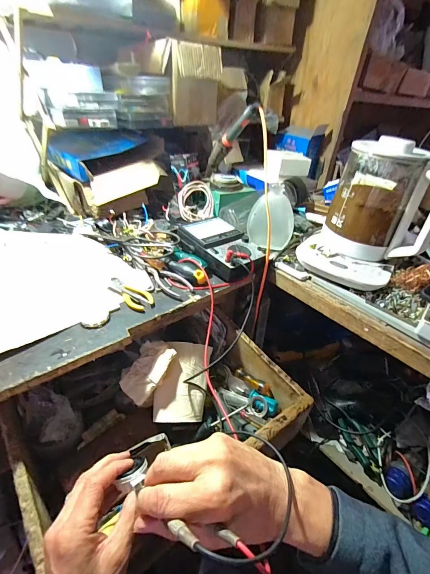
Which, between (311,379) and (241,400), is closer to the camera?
(241,400)

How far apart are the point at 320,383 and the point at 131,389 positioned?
52.8cm

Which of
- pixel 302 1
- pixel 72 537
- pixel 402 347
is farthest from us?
pixel 302 1

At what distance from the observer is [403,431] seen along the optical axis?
0.68 meters

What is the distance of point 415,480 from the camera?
1.968 feet

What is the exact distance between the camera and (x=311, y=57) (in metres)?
0.95

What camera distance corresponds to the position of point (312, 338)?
2.888 feet

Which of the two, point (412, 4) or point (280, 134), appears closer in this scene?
point (280, 134)

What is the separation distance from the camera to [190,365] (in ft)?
1.71

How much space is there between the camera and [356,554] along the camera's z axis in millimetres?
255

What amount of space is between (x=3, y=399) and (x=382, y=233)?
64.8 cm

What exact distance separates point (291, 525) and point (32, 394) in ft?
1.32

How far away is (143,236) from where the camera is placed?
24.42 inches

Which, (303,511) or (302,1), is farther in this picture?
(302,1)

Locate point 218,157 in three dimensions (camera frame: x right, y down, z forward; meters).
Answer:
(0.008, -0.305, 0.712)

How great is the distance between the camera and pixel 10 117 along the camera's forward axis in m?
0.75

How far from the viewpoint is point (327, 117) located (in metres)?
0.97

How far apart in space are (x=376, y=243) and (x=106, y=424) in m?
0.58

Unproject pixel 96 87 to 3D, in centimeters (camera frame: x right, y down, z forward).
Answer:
(-24.9, -41.9, 63.4)

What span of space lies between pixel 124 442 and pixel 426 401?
593 millimetres

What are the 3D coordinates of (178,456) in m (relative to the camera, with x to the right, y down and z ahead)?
(-0.032, 0.145, 0.259)

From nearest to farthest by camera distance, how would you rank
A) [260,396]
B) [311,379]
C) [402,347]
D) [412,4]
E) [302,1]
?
[402,347] → [260,396] → [311,379] → [302,1] → [412,4]
